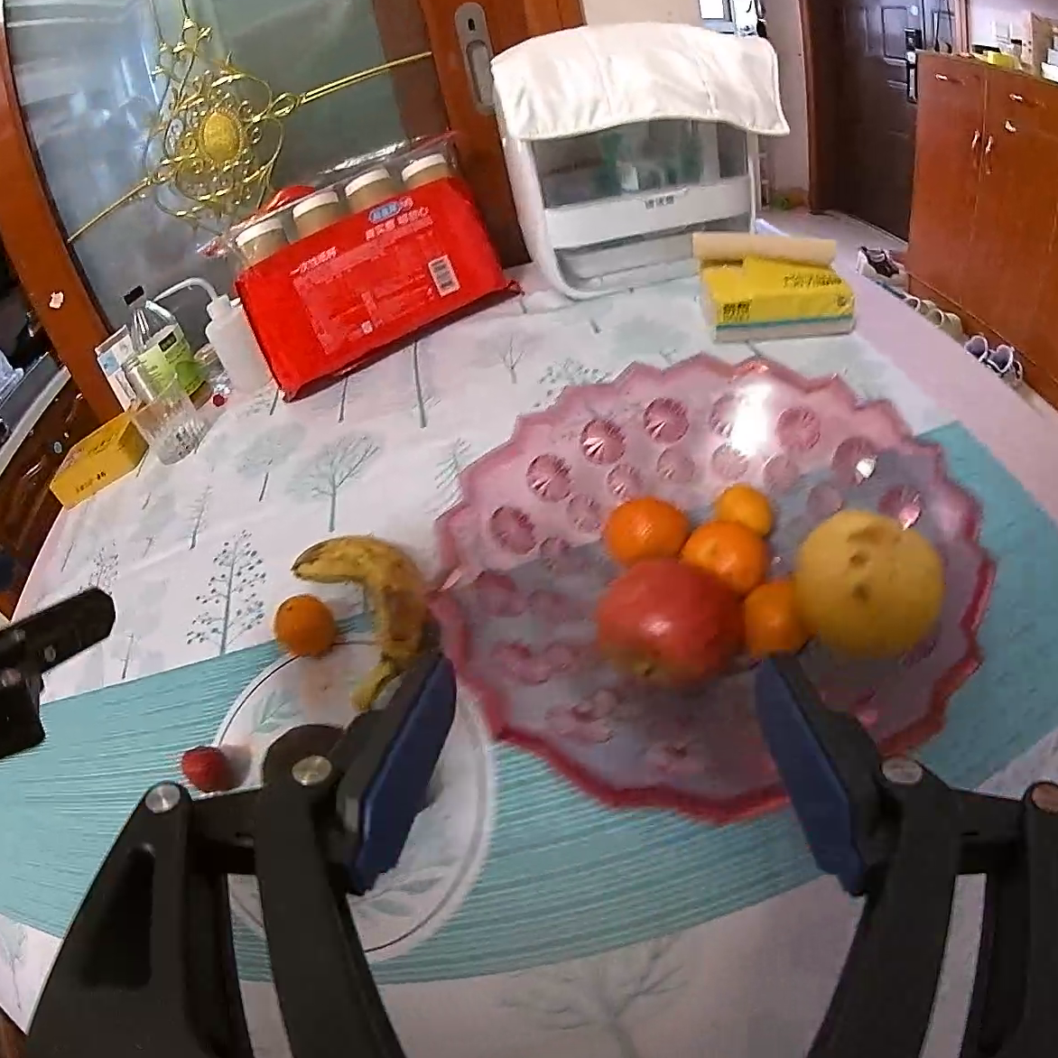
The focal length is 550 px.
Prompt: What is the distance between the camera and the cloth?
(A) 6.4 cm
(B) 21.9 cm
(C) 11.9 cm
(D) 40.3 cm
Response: D

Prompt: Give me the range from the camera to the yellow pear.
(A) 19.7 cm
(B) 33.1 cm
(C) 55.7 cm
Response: A

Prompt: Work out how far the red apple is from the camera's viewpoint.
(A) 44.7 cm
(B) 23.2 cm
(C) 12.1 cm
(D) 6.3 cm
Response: B

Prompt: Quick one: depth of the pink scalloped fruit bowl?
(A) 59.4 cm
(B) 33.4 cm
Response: B

